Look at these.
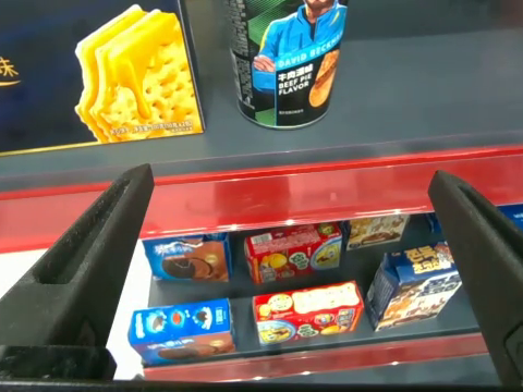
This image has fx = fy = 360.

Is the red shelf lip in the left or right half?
right
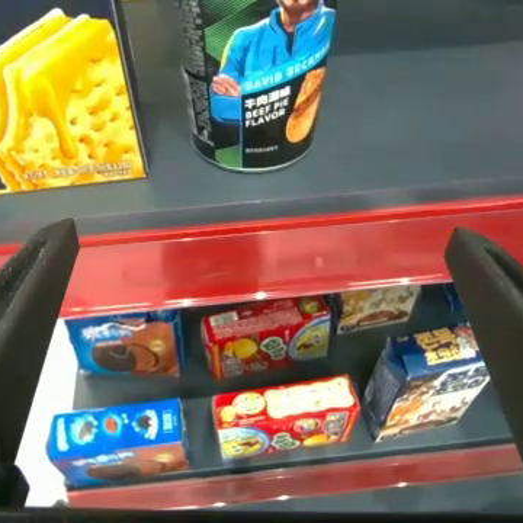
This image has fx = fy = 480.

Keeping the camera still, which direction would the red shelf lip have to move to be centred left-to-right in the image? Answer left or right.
left
